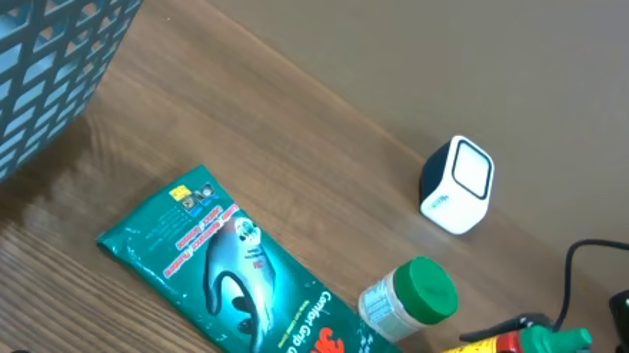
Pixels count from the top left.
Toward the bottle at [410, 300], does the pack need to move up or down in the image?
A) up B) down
B

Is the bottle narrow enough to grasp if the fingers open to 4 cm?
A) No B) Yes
A

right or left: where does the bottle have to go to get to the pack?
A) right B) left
B

